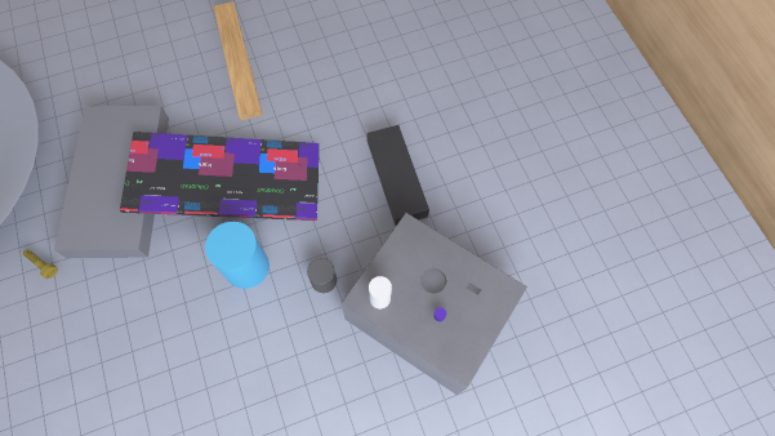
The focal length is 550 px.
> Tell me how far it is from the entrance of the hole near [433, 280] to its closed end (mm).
Approx. 4 millimeters
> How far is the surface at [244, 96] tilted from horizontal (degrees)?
Approx. 0°
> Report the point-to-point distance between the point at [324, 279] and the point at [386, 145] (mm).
Approx. 128 millimeters
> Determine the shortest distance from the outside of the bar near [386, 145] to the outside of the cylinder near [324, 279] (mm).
Approx. 62 millimeters
